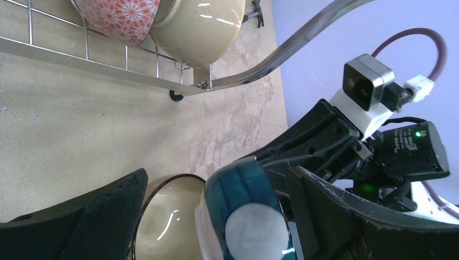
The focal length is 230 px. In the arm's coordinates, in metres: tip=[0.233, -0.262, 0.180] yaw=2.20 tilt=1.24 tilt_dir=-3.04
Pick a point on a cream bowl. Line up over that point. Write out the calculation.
Cream bowl: pixel (196, 24)
Going straight down, the gripper lands at: (88, 166)
Gap right in the picture ≈ 0.030 m
Gap up in the picture ≈ 0.134 m
Picture right, in the arm's axes = (cos(yaw), sin(yaw)) = (cos(2.20), sin(2.20)) = (-0.589, 0.808)
Picture up, in the arm's axes = (-sin(yaw), cos(yaw)) = (-0.808, -0.589)
Move = gap right × picture right + gap up × picture up = 0.030 × (-0.589, 0.808) + 0.134 × (-0.808, -0.589) = (-0.126, -0.055) m
New position = tip + move = (0.233, -0.262) + (-0.126, -0.055) = (0.107, -0.317) m
Length of the move = √((-0.126)² + (-0.055)²) = 0.137 m
Lined up before the move (within 0.02 m)? 0.137 ≥ 0.02, so no
